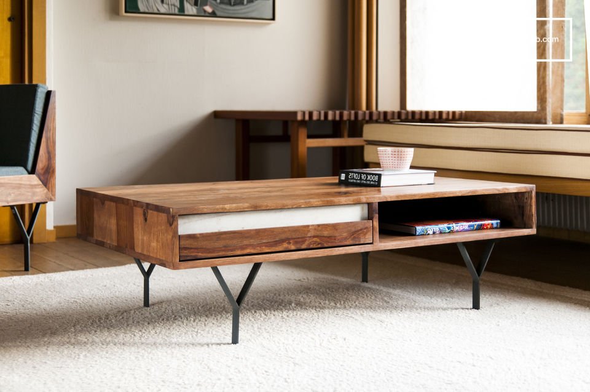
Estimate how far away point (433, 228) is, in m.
2.305
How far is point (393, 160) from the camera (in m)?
2.432
